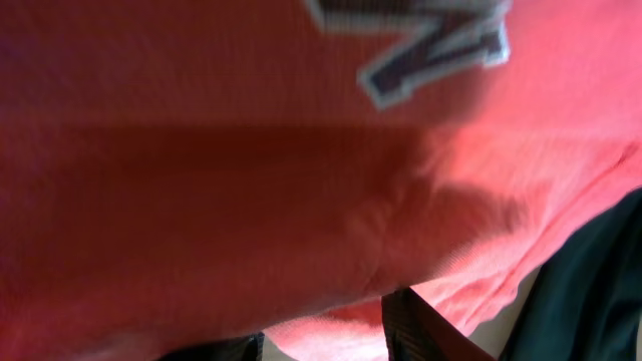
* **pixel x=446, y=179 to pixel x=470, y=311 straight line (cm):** 10.8
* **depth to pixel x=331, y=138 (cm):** 8.7
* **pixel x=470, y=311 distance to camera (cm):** 18.4
